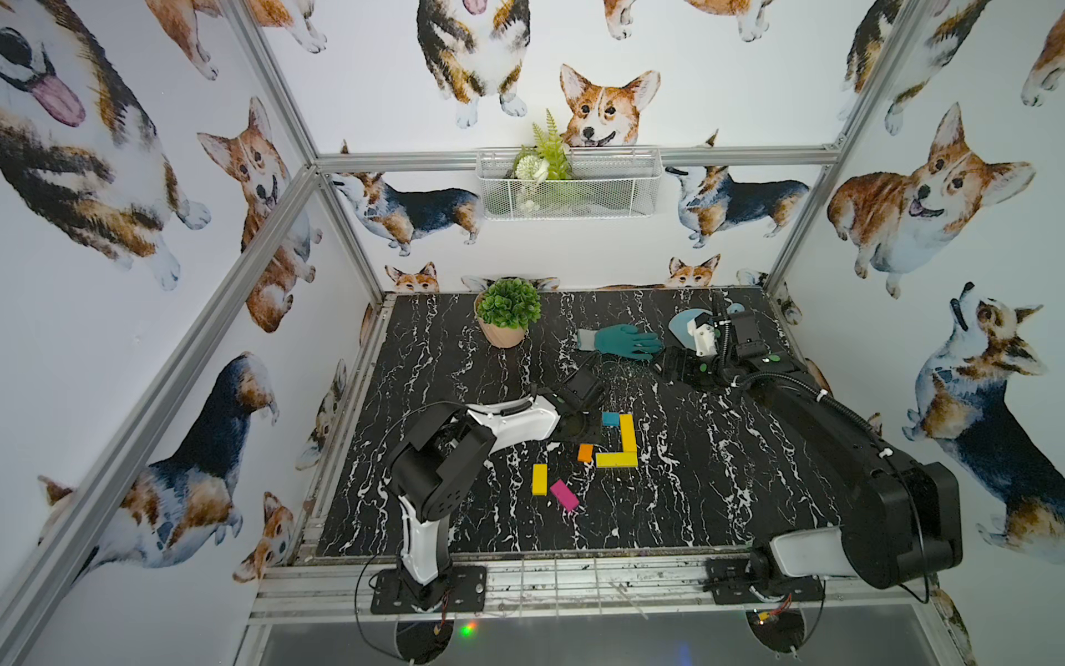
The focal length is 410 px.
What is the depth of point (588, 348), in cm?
110.8
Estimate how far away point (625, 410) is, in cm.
98.6
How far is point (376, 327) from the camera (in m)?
1.199
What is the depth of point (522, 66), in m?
0.821
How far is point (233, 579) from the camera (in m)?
0.696
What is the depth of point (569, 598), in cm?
74.3
